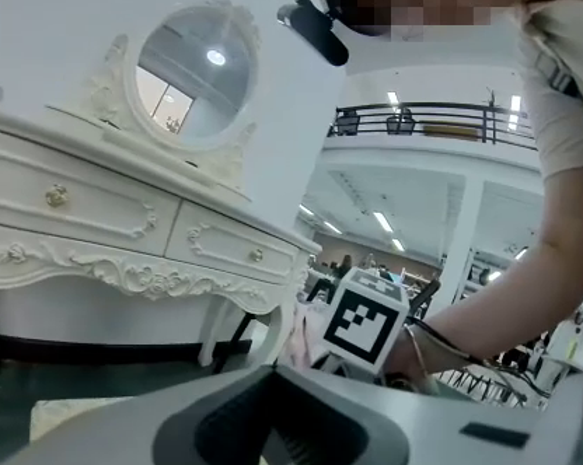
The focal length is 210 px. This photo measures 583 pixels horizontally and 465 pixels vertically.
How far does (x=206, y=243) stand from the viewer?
423mm

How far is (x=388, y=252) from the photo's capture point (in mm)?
6111

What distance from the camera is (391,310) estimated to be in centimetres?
16.7

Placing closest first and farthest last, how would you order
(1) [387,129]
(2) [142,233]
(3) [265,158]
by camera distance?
(2) [142,233]
(3) [265,158]
(1) [387,129]

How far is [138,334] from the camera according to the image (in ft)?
2.242

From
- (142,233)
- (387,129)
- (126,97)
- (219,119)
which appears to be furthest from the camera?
(387,129)

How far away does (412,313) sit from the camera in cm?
175.6

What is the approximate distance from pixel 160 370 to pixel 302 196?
1182mm

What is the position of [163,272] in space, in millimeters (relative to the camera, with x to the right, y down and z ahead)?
(-247, 73, 359)

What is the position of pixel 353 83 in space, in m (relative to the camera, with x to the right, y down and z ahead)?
(1.422, -3.330, 4.272)

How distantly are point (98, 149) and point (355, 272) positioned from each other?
381 millimetres

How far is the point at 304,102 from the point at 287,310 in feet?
3.506

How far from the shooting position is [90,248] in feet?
0.836

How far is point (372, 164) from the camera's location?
306.4 cm

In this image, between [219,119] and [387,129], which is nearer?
[219,119]

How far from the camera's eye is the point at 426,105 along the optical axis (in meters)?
2.916

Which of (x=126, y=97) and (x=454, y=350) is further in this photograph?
(x=126, y=97)

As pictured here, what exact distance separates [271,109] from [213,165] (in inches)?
16.15

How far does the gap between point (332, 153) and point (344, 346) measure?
3.693 meters

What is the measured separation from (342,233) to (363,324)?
19.720 ft

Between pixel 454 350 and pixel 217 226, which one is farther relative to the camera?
pixel 217 226

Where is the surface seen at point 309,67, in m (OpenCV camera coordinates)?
(0.116, -0.934, 1.071)

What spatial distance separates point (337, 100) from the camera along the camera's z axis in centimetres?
135.3
